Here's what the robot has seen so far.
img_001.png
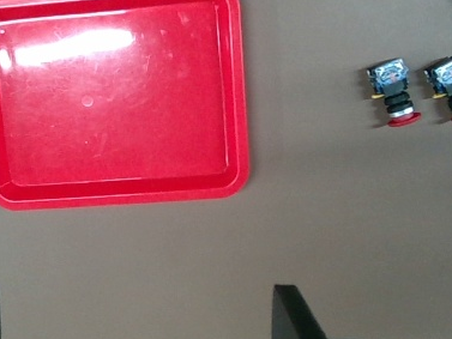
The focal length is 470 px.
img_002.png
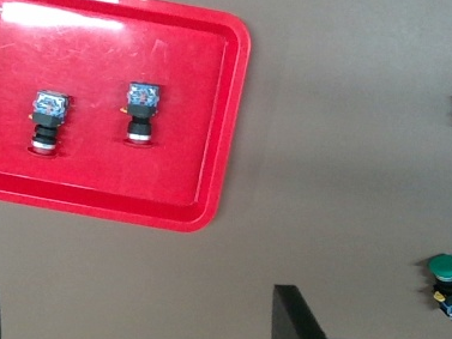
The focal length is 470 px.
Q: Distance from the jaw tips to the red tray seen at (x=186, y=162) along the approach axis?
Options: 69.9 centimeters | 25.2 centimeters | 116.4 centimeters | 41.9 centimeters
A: 41.9 centimeters
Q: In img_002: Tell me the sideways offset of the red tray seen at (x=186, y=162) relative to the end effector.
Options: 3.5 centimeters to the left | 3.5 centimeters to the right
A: 3.5 centimeters to the right
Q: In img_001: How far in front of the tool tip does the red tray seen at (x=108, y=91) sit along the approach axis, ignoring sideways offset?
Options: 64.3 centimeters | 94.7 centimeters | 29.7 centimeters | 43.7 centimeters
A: 43.7 centimeters
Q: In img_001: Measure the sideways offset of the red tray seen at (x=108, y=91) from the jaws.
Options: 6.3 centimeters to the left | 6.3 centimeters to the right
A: 6.3 centimeters to the left
